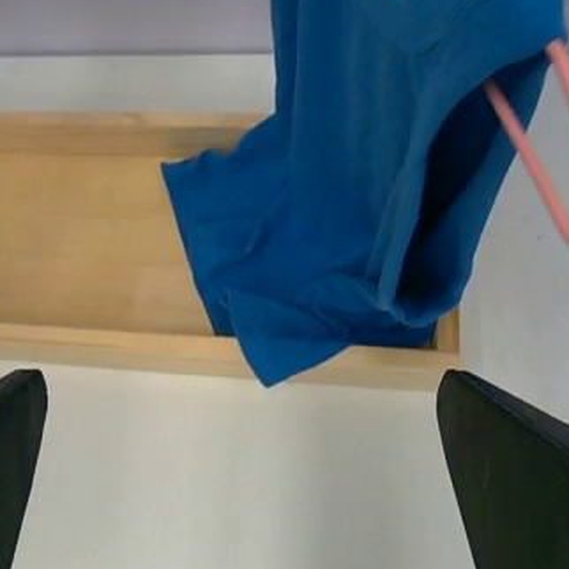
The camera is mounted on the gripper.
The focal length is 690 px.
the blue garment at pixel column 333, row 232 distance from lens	57.0 cm
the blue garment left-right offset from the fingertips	right: 7.4 cm
